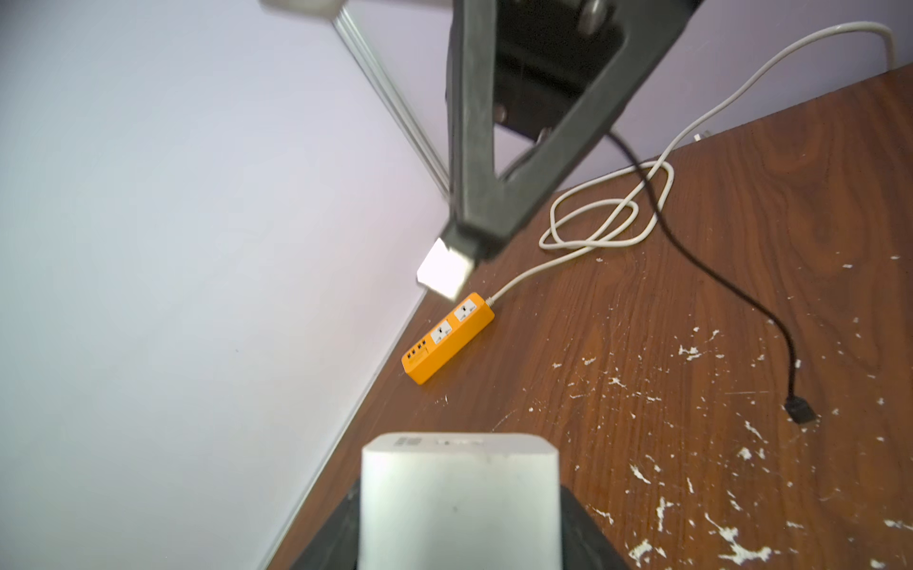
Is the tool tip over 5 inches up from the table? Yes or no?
Yes.
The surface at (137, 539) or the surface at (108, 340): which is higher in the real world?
The surface at (108, 340).
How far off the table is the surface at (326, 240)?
8.1 inches.
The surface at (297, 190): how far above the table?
11.2 inches.
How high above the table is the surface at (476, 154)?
10.7 inches.
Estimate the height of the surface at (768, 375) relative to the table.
0.0 inches.
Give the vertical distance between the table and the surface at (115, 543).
6.3 inches.
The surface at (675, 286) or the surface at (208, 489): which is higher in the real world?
The surface at (208, 489).
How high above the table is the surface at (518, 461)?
8.9 inches.
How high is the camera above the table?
11.6 inches.
